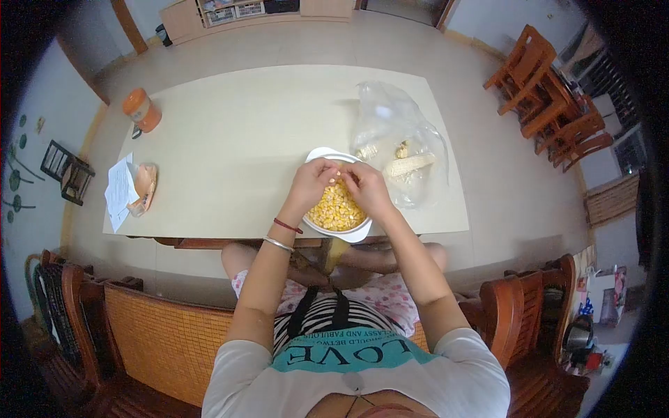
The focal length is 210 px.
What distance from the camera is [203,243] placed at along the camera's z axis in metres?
0.596

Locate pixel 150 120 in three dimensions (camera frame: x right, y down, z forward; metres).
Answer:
(-0.609, -0.332, 0.490)

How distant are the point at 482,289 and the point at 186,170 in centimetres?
95.9

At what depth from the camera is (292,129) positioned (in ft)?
1.789

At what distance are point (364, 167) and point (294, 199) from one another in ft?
0.455

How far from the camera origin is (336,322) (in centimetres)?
34.4

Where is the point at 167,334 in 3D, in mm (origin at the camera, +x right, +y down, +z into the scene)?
(-591, 437, 534)

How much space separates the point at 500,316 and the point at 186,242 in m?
1.001

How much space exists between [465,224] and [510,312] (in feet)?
1.060

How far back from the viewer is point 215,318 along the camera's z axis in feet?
1.947

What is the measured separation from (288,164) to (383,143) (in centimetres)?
26.3

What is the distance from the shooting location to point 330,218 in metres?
0.439

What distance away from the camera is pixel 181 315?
577 millimetres

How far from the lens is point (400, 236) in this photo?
14.11 inches

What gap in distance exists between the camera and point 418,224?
1.710 feet

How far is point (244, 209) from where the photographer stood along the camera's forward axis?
21.35 inches

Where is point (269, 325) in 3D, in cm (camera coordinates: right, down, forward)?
(-9.6, 18.3, 31.6)
